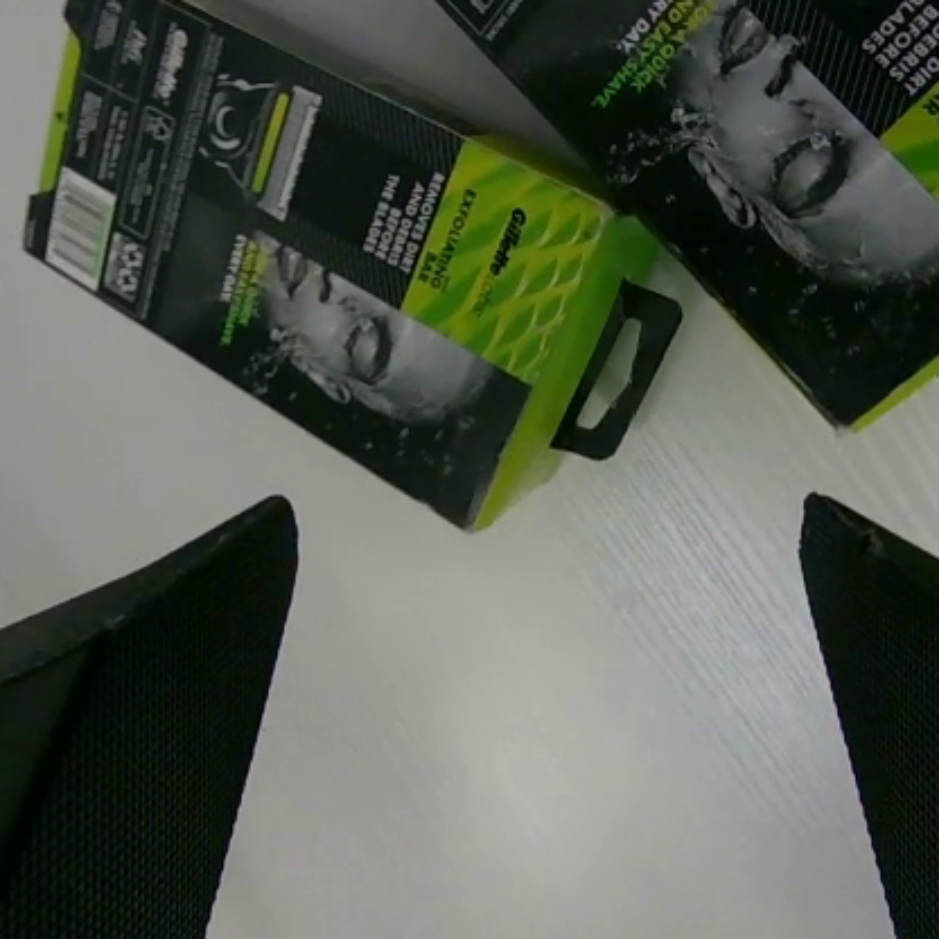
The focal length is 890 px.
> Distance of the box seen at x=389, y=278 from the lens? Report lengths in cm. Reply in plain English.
Depth: 23.4 cm.
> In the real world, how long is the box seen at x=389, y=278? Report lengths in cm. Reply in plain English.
I'd put the box seen at x=389, y=278 at 19.7 cm.
